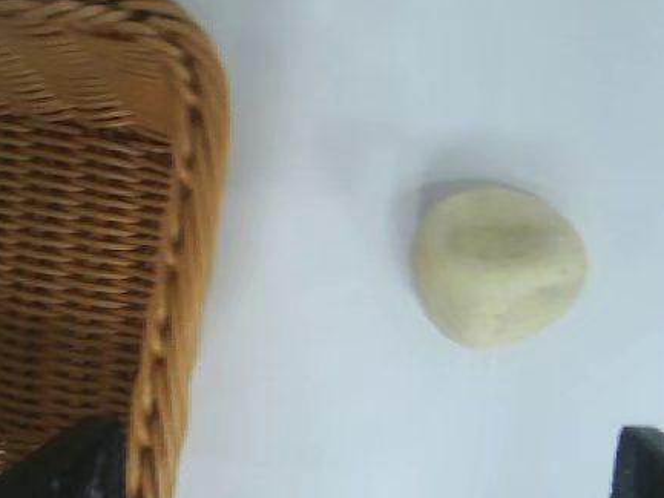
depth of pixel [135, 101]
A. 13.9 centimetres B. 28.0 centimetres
B.
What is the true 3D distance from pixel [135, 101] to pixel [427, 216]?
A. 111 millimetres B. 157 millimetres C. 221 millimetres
A.
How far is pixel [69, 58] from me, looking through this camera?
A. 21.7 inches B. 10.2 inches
B.
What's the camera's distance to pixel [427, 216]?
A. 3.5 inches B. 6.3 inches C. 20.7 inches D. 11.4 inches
D.
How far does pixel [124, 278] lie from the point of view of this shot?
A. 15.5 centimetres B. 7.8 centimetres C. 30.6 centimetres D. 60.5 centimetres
C.
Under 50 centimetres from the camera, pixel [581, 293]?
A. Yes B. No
A.
